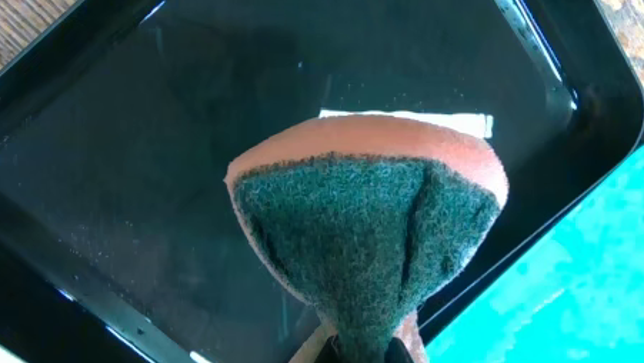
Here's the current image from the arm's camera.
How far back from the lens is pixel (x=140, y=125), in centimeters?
Its depth is about 21.3 cm.
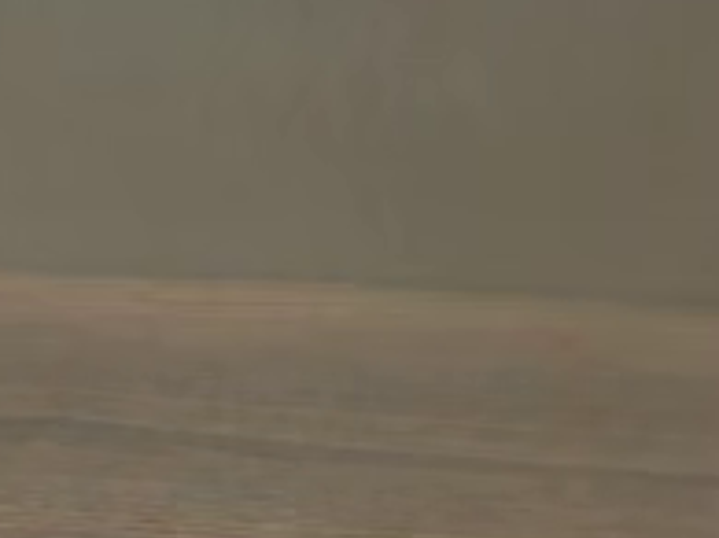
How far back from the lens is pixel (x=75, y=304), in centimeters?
Its depth is about 59.0 cm.
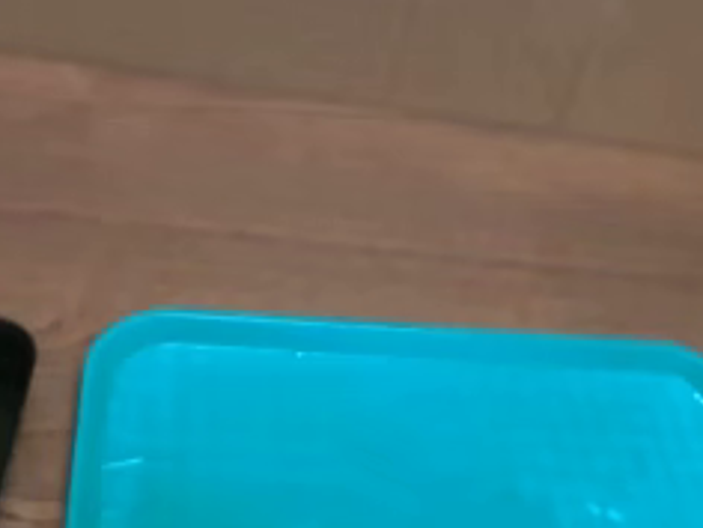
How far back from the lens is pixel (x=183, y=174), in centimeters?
Its depth is about 68.4 cm.
